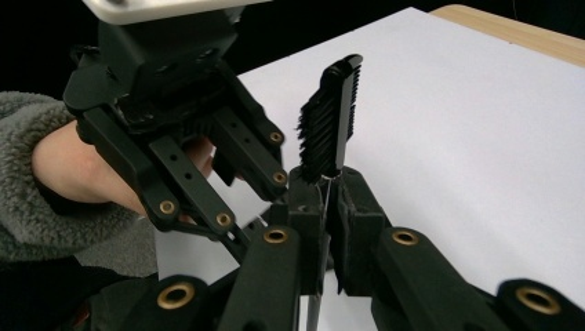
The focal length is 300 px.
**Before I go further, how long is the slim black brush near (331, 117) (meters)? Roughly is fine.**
0.03 m

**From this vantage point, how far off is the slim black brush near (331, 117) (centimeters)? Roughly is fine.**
8 cm

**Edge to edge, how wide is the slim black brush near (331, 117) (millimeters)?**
15 mm

